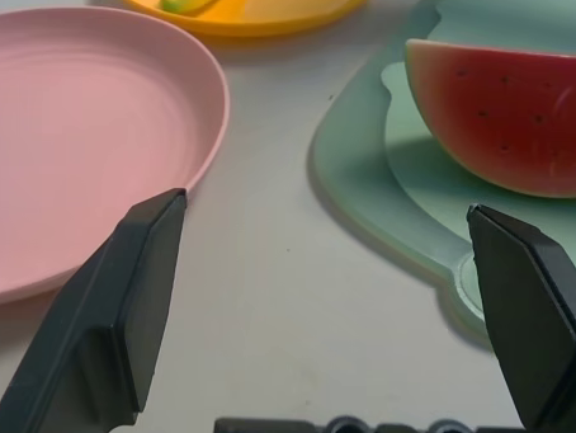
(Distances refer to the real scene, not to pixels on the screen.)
How far apart, point to point, are the spot at (508, 344) and the spot at (329, 142)? No need to be exact. Say it as you would aloud.
=> Fifteen centimetres
Taking 47 centimetres as the threshold, is the spot at (111, 57) beyond it from the camera? True or false?
=> False
State how much farther from the camera the spot at (480, 102) is than the spot at (508, 344). No need to be exact. Say it as you would aloud.
=> Eight centimetres
Tell me: the spot at (528, 386) or the spot at (412, 186), which is nearer the camera?
=> The spot at (528, 386)
